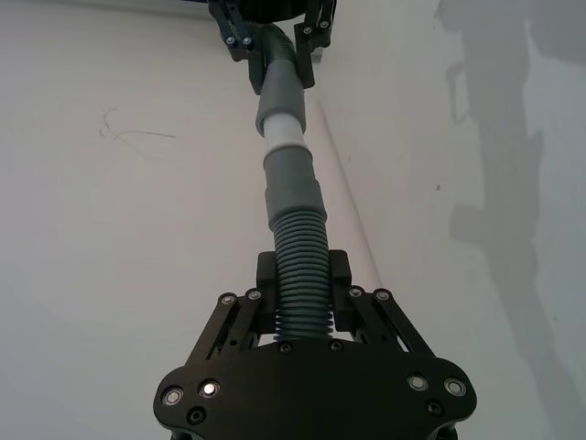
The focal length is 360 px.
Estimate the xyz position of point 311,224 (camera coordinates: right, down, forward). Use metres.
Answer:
(0.008, 0.001, 0.156)

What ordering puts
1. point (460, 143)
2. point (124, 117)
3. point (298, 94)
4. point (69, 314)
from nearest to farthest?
point (298, 94), point (460, 143), point (69, 314), point (124, 117)

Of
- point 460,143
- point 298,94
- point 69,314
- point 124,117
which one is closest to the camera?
point 298,94

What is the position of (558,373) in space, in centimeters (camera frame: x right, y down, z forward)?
(13.9, 7.9, 18.6)

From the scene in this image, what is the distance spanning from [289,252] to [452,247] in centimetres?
18.7

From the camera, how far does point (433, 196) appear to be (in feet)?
1.066

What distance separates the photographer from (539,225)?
0.698 ft

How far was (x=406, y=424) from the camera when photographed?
8.1cm

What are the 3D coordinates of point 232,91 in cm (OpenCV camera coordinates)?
(-11.3, -24.6, 67.9)

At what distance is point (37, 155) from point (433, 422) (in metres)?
0.597

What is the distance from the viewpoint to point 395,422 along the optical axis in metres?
0.082

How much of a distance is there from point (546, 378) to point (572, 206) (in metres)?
0.094

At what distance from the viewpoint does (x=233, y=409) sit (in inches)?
3.41

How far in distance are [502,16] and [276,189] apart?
0.252 meters

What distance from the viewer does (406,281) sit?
34.5 centimetres

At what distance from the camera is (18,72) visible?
0.563 m

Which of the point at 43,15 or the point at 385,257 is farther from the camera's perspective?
the point at 43,15

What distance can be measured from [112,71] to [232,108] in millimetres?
212

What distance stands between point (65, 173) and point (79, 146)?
52 millimetres

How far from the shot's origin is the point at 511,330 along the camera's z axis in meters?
0.218

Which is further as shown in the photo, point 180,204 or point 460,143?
point 180,204

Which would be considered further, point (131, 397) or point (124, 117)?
point (124, 117)

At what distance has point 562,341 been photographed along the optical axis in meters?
0.187
